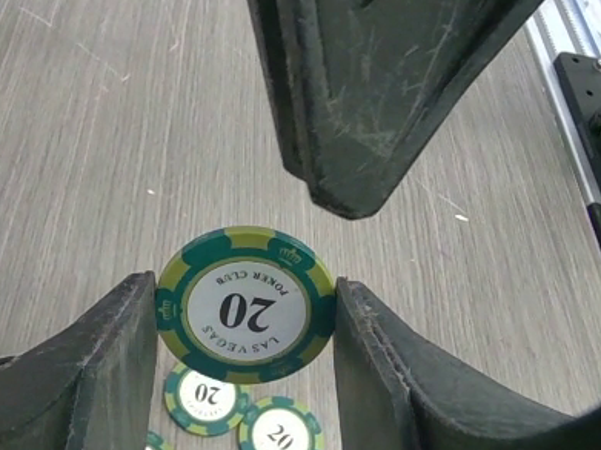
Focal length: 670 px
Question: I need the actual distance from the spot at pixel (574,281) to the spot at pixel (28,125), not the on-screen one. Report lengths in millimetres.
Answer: Straight line: 345 millimetres.

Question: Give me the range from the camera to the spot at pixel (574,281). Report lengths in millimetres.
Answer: Its depth is about 423 millimetres.

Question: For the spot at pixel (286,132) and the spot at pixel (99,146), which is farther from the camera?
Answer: The farther one is the spot at pixel (99,146).

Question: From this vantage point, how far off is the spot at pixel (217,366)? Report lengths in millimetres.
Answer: The depth is 148 millimetres.

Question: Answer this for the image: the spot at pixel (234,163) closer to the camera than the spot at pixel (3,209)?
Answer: Nope

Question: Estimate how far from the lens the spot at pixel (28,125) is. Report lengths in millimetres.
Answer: 382 millimetres.

